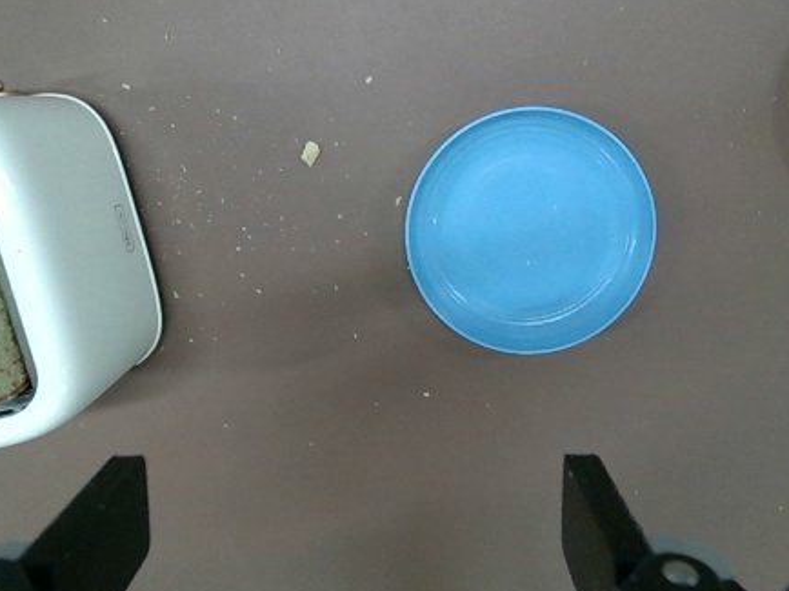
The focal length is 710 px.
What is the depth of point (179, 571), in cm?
62.9
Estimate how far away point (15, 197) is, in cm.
42.3
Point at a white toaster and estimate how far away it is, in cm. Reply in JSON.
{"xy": [26, 160], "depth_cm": 43.6}
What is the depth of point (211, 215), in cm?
58.1
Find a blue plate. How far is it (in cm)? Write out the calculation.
Position in the image: (531, 206)
Edges: (406, 230), (655, 230)
Apparent size = 655 - 406 = 249 px
True size: about 19.8 cm
Depth = focal length * true size / apparent size = 710 * 19.8 / 249 = 56.5 cm
